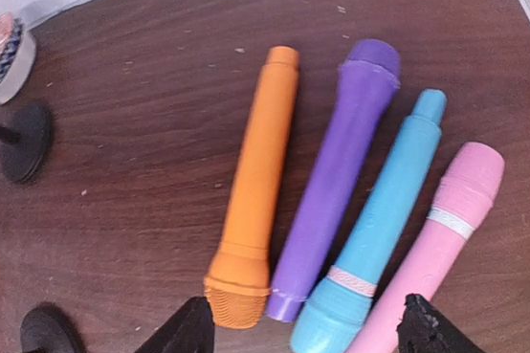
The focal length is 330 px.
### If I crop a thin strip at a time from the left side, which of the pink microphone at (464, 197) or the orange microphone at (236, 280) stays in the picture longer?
the pink microphone

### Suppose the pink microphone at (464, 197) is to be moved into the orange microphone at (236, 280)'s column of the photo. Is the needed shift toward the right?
no

